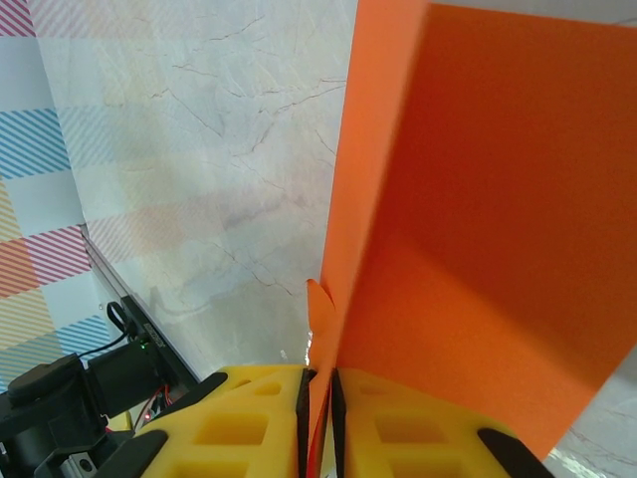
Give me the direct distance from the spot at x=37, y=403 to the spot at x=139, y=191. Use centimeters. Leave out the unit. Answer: 19.6
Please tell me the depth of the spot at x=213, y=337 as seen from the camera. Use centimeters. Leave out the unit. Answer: 28.5
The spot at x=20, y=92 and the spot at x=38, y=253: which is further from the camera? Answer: spot at x=38, y=253
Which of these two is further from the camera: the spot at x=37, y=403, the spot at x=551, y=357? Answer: spot at x=37, y=403
